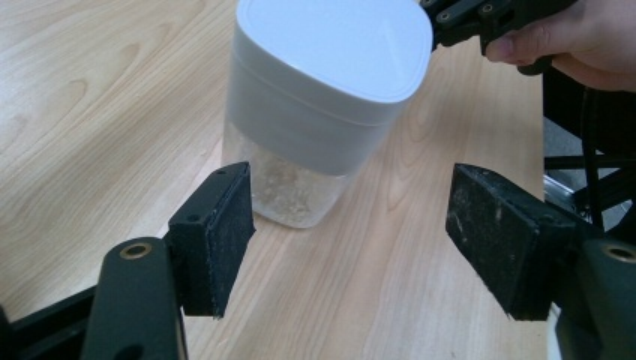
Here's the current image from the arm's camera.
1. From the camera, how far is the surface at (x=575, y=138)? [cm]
133.2 cm
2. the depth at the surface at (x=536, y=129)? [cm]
33.5 cm
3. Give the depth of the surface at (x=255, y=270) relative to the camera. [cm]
18.1 cm
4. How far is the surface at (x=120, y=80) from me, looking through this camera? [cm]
22.1 cm
